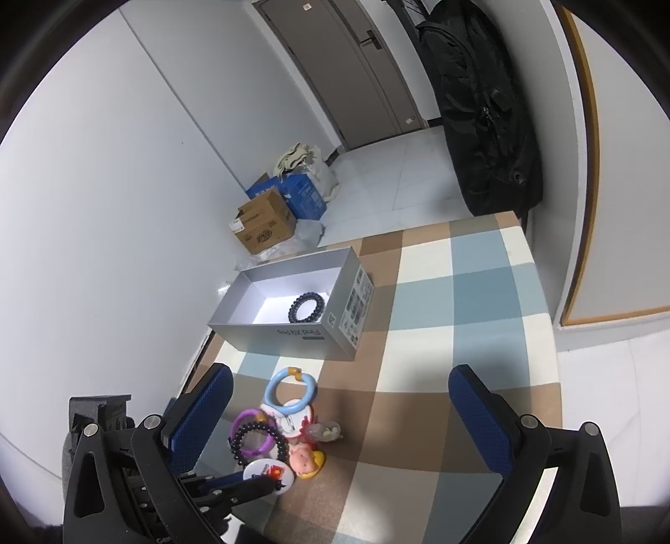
From the look of it, the black bag located at (482, 105) is 26.6 cm from the camera.
The camera depth at the checked cloth table located at (440, 335) is 21.2 cm.
Looking through the camera, the point at (355, 107) is about 197.3 cm away.
The distance of the black bag located at (482, 105) from the checked cloth table located at (440, 335) is about 34.1 cm.
The distance from the camera to the point at (535, 407) is 12.9 cm.
The straight-line distance between the point at (535, 407) and the point at (355, 107) is 257.7 cm.
